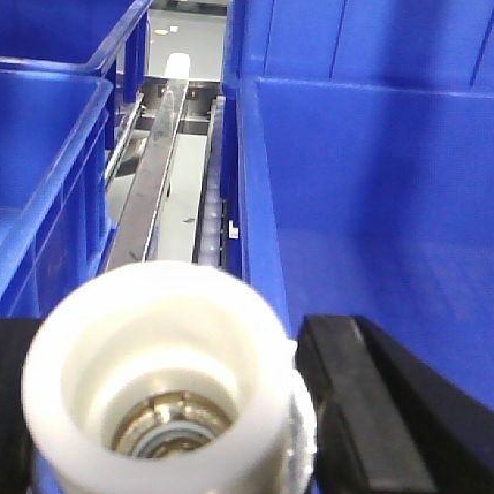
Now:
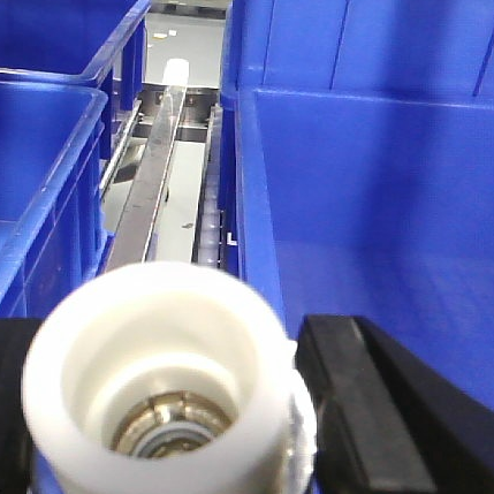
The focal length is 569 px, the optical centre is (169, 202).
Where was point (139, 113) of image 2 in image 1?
[142, 106]
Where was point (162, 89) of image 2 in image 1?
[165, 82]
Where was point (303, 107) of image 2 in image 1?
[303, 96]
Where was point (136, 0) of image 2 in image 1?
out of view
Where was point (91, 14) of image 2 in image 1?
[94, 7]
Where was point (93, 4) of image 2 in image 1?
out of view
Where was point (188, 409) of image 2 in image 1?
moved
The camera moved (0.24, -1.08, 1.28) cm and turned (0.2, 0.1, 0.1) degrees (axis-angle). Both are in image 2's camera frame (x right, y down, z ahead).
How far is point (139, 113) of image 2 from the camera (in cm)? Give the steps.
Same point in image 1: (142, 106)
Lens distortion: small
With the camera's turn undone = (142, 106) rotated by (-0.2, -0.1, -0.1) degrees = (141, 108)
Disparity in y = 108 − 113 = -5 px, too small to triangulate
Estimated depth ≈ 96.5 cm
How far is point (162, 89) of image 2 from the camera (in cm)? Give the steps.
Same point in image 1: (165, 82)
Lens distortion: small
With the camera's turn undone = (165, 82) rotated by (-0.2, -0.1, -0.1) degrees = (164, 84)
Disparity in y = 84 − 89 = -5 px, too small to triangulate
Estimated depth ≈ 103.1 cm
